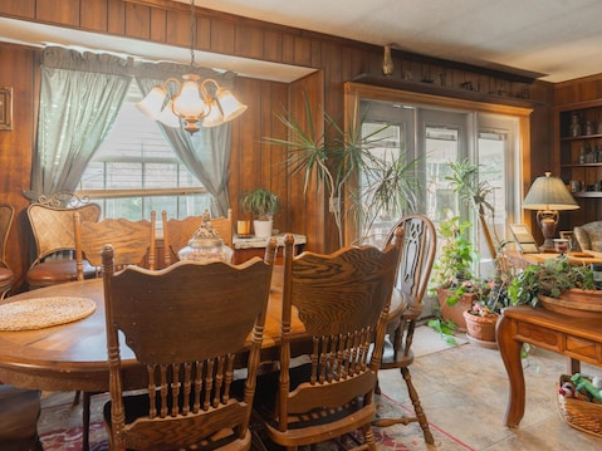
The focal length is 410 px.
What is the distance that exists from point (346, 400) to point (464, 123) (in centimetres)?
391

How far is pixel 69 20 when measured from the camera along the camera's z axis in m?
2.53

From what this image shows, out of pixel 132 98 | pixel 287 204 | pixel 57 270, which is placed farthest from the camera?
pixel 287 204

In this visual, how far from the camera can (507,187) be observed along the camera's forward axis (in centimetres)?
500

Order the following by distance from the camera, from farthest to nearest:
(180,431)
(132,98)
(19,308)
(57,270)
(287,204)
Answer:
1. (287,204)
2. (132,98)
3. (57,270)
4. (19,308)
5. (180,431)

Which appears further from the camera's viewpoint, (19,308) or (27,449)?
(19,308)

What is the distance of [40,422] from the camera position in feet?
6.68

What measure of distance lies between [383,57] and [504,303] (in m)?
2.41

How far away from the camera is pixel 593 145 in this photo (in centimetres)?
534

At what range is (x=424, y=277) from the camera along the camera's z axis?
2.17 metres

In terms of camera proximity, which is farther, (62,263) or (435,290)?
(435,290)

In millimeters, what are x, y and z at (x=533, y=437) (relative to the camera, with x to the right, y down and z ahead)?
(1136, 1048, 2118)

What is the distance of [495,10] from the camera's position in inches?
129

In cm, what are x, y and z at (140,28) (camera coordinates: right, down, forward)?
(-113, -139, 277)

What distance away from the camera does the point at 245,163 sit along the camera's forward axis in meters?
3.80

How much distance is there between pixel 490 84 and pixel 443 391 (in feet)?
11.9

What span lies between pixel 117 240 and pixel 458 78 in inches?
154

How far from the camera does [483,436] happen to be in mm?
2114

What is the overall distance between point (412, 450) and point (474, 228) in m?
3.19

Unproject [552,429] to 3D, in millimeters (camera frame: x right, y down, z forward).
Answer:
(1274, 1042, 2206)

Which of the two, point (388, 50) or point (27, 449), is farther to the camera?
point (388, 50)

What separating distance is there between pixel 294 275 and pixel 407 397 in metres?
1.70

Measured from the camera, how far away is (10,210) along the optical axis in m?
2.75
